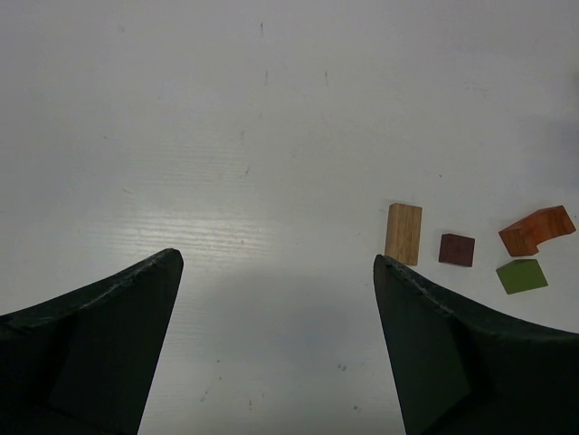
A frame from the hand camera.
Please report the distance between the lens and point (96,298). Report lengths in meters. 0.091 meters
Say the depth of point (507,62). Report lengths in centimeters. 40.8 centimeters
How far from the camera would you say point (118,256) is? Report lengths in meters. 0.330 meters
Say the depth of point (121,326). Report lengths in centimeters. 10.0 centimeters
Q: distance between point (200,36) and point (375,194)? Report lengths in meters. 0.245 meters
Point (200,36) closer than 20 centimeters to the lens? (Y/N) N
